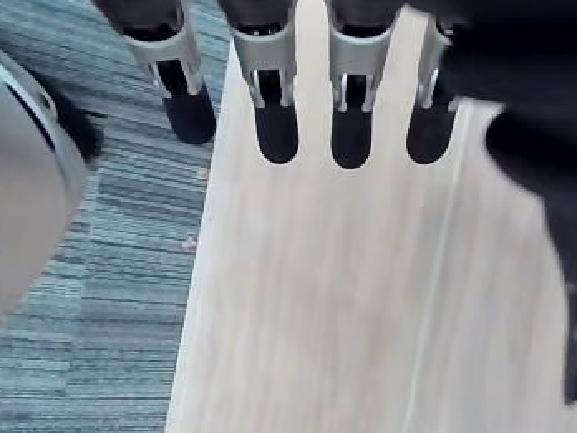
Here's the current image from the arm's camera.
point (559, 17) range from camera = 0.046 m
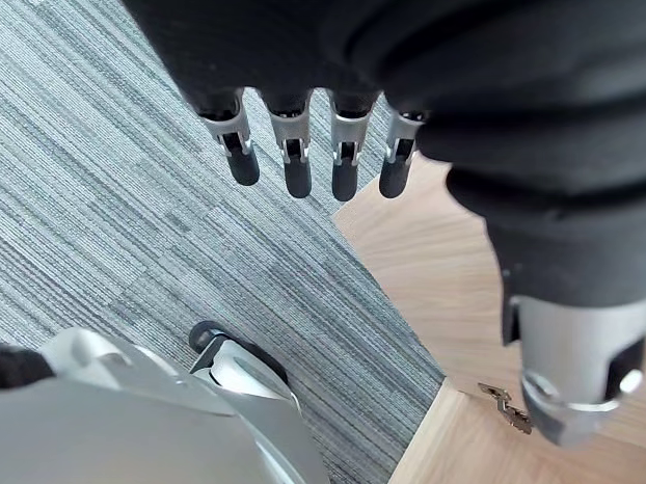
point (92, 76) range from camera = 0.586 m
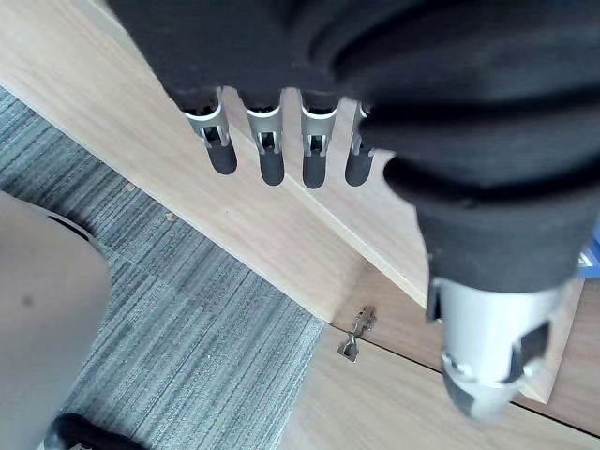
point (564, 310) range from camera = 0.272 m
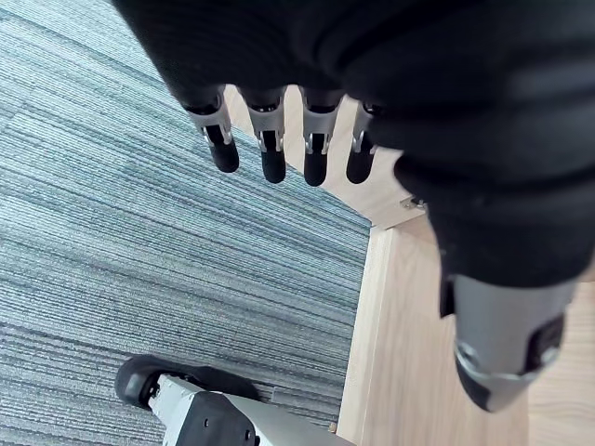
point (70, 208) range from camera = 0.396 m
